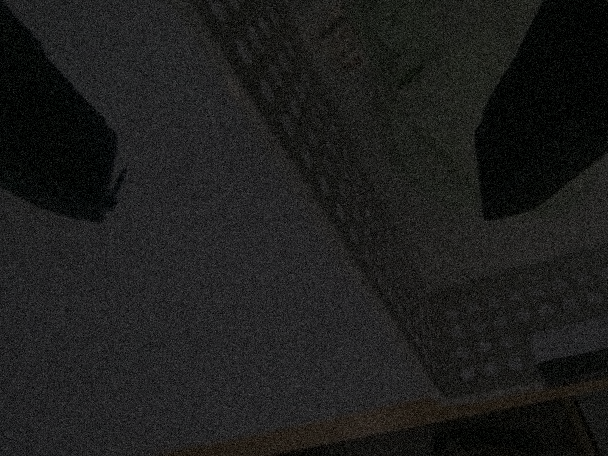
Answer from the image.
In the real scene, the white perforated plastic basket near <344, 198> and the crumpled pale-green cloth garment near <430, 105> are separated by 6.0 cm, point to point.
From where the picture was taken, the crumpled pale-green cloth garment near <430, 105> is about 19.2 cm away.
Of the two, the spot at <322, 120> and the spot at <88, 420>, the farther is the spot at <88, 420>.
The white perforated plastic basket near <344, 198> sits 19.5 cm from the camera.
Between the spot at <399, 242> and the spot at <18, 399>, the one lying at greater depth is the spot at <18, 399>.
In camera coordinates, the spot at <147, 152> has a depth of 25.4 cm.
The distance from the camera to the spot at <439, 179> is 22.3 cm.
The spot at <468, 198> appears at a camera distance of 23.0 cm.
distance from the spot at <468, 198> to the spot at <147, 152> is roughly 19.1 cm
